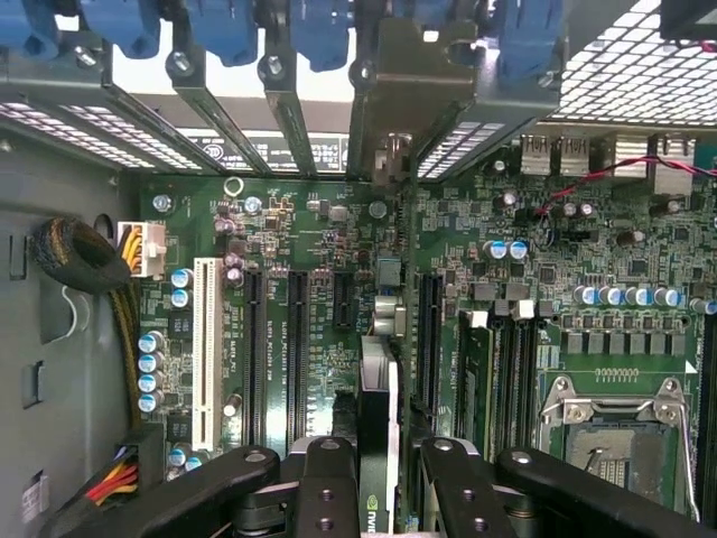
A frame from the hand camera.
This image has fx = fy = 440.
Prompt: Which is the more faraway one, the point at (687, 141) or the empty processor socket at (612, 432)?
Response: the empty processor socket at (612, 432)

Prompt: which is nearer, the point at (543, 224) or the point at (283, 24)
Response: the point at (283, 24)

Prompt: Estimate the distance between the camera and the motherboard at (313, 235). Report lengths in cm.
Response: 20.7 cm

